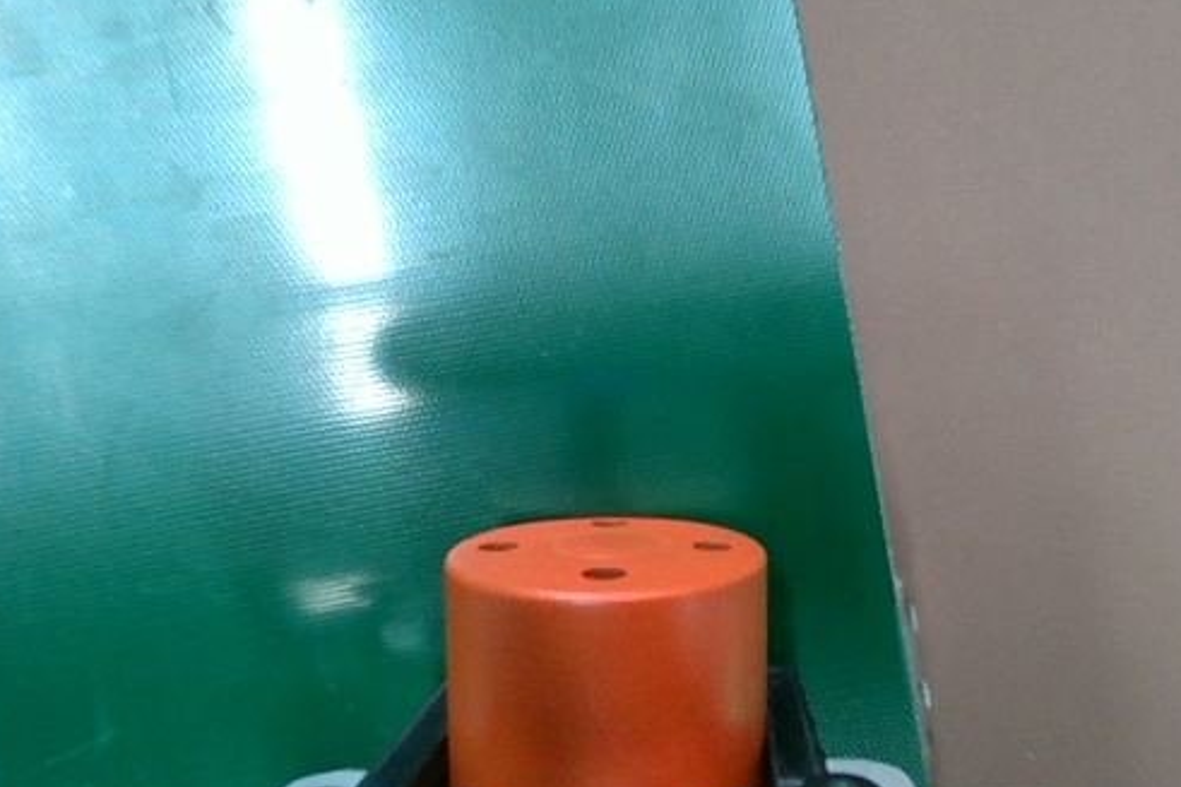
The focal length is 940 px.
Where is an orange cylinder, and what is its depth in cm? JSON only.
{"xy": [609, 634], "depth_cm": 11.1}
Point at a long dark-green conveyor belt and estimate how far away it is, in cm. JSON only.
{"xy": [364, 186], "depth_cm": 15.0}
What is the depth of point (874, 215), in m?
0.23
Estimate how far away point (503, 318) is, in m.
0.15
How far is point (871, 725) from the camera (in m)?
0.16
